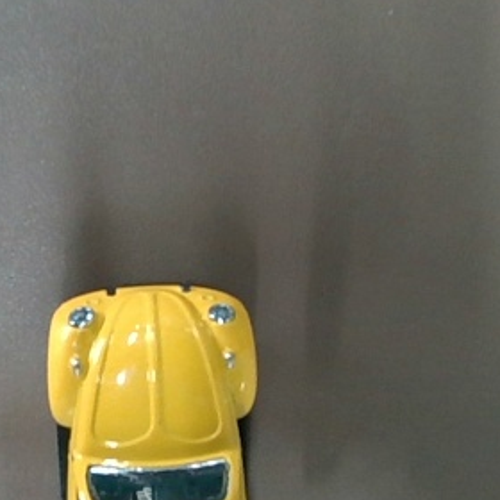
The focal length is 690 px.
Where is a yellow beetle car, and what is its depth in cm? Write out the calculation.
Pixel: (152, 363)
Edge pixels: (65, 487), (245, 487)
Span in pixels = 245 − 65 = 180 px
Actual span ≈ 3.9 cm
Distance from the camera = focal length × actual span / span in pixels = 690 × 3.9 / 180 = 14.9 cm
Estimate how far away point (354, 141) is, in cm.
16.7
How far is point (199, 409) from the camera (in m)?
0.15
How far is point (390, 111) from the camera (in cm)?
16.6
